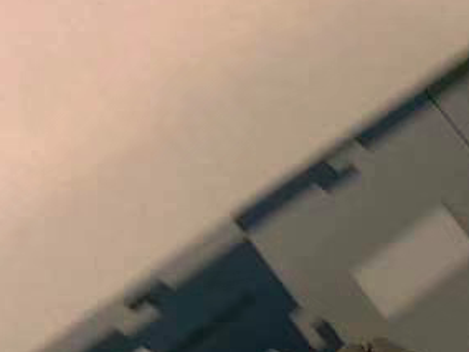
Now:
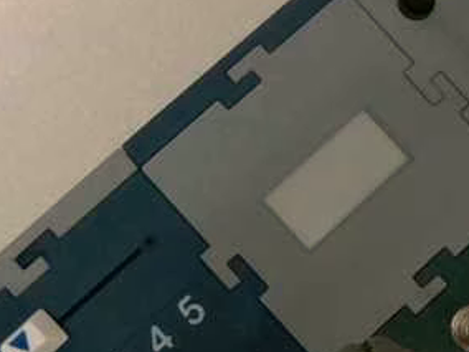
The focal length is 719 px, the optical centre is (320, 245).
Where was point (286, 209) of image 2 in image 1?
[369, 284]
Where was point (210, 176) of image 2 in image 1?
[306, 248]
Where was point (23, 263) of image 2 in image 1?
[134, 308]
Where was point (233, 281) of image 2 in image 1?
[318, 343]
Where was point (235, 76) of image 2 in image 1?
[335, 165]
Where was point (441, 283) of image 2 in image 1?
out of view
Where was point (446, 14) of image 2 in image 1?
out of view
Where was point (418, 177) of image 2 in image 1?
out of view
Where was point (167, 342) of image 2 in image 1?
out of view
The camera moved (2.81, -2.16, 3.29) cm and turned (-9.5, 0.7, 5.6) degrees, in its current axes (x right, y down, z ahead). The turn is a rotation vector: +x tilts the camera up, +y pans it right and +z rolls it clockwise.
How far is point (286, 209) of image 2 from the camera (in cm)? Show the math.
In image 1: (369, 284)
Lens distortion: small
Corrected for the turn = (369, 284) rotated by (9.5, -0.7, -5.6) degrees = (358, 160)
Parallax in x = 358 - 286 = 72 px
Pixels from centre = 358 - 320 = 38 px
Depth = (focal length * move right - pixels from centre * move ahead) / parallax = (719 * 2.81 - 38 * 3.29) / 72 = (2020.39 - 125.02) / 72 = 1895.37 / 72 = 26.3 cm
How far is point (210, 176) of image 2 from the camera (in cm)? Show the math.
In image 1: (306, 248)
Lens distortion: small
Corrected for the turn = (306, 248) rotated by (9.5, -0.7, -5.6) degrees = (291, 130)
Parallax in x = 291 - 210 = 81 px
Pixels from centre = 291 - 320 = -29 px
Depth = (focal length * move right - pixels from centre * move ahead) / parallax = (719 * 2.81 - (-29) * 3.29) / 81 = (2020.39 - (-95.41)) / 81 = 2115.8 / 81 = 26.1 cm
